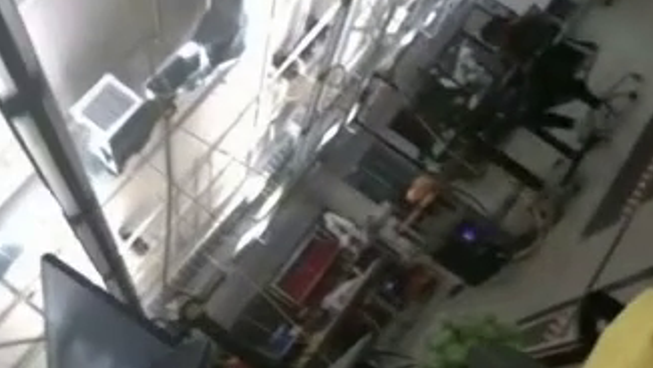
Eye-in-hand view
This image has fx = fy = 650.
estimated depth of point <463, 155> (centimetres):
499.4
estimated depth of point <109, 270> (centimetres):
392.1
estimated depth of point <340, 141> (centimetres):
514.9
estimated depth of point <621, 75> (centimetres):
519.3
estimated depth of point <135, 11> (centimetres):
391.4
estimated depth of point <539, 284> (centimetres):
412.0
